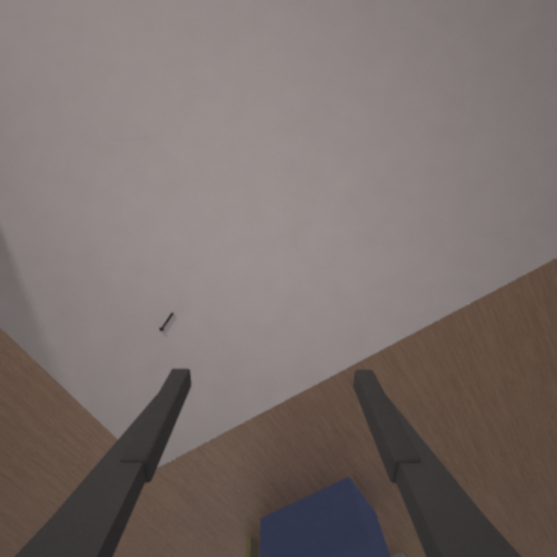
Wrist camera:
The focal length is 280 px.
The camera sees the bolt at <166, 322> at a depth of 30.5 cm.
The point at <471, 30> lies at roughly 23.9 cm from the camera.
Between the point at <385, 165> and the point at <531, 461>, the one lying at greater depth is the point at <531, 461>.
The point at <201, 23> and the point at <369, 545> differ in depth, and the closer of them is the point at <201, 23>.
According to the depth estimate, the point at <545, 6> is 23.6 cm from the camera.
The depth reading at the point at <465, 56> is 24.4 cm.
